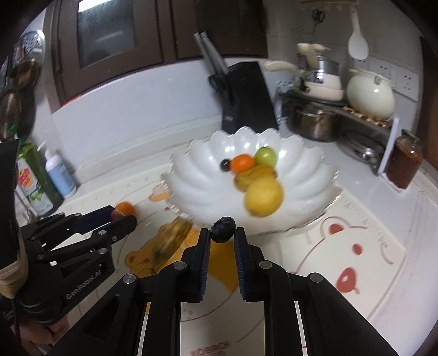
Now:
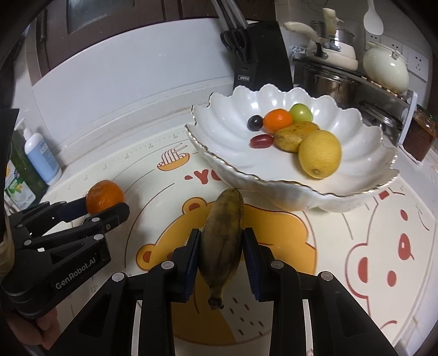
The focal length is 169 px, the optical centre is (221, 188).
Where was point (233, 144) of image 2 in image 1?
[203, 184]
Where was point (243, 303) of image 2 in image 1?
hidden
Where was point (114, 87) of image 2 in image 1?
[120, 124]
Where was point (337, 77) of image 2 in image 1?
[318, 111]
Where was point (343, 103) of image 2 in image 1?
[327, 135]
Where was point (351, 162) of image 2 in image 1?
[302, 200]
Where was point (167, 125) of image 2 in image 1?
[162, 160]
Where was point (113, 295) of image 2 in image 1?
on the gripper
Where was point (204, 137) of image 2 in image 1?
[175, 182]
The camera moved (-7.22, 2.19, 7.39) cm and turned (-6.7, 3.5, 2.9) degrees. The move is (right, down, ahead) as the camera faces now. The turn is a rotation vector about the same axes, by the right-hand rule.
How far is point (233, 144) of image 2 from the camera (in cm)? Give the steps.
Same point in image 1: (203, 184)
Lens distortion: small
Without the rotation = (203, 184) rotated by (6.7, -3.5, -2.9) degrees = (192, 165)
Disparity in x = 192 − 233 = -41 px
Pixels from centre = 192 − 221 = -29 px
Depth = (focal length × move right − pixels from centre × move ahead) / disparity = (169 × (-7.22) − (-29) × 7.39) / (-41) = (-1220.18 − (-214.31)) / (-41) = -1005.87 / (-41) = 24.5 cm
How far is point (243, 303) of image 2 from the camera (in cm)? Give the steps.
Same point in image 1: hidden, so can't triangulate
Depth by eye ≈ 11.3 cm
